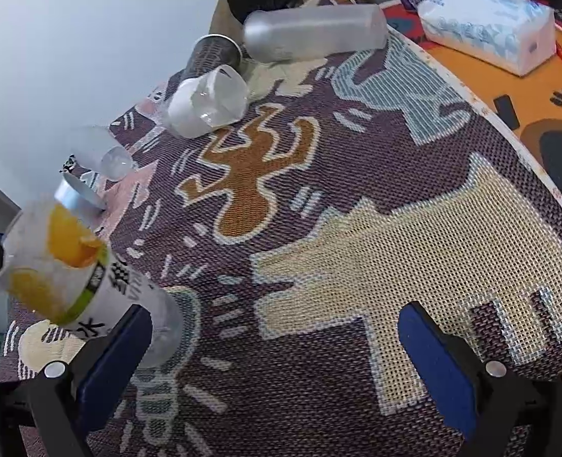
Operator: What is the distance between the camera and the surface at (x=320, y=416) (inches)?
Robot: Approximately 5.4 in.
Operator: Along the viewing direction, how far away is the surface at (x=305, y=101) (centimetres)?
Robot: About 31.8 cm.
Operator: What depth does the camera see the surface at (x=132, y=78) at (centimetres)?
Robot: Estimated at 162.6 cm.
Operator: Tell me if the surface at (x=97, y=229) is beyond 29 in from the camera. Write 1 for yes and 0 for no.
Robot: 0
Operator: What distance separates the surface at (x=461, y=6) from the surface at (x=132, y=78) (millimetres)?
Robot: It's about 1936 mm.
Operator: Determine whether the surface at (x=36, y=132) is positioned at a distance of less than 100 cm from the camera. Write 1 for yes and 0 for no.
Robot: 0
